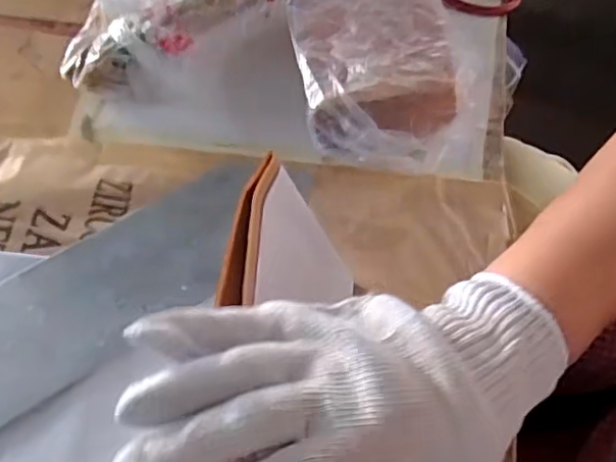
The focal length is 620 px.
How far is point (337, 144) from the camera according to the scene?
0.487m

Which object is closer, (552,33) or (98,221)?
(98,221)

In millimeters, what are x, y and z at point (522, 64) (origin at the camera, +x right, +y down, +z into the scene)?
(282, -214, 802)

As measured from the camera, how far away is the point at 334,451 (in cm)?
21.5

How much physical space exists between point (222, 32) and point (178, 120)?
0.288 feet

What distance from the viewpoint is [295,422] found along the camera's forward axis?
8.68 inches

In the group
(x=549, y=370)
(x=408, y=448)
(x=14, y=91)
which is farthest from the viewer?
(x=14, y=91)

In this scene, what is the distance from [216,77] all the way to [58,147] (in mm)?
139

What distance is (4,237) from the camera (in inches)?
18.77

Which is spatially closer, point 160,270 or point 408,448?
point 408,448

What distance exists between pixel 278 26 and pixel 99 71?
15.5cm

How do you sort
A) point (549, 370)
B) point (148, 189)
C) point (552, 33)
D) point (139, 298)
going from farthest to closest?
1. point (552, 33)
2. point (148, 189)
3. point (139, 298)
4. point (549, 370)

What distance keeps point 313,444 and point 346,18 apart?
0.387 meters

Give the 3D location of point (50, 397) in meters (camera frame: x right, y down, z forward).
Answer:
(-0.158, 0.105, 0.396)

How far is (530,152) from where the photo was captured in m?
0.549

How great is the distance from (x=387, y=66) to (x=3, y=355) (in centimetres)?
33.2

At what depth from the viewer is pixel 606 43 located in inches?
61.85

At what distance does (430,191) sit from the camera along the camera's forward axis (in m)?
0.480

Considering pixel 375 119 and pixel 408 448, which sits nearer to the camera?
pixel 408 448

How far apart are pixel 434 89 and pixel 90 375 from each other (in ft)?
1.028

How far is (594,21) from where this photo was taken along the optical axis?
62.25 inches

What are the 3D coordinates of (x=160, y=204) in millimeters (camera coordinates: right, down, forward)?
(-108, -18, 482)

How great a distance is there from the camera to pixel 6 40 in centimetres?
60.4
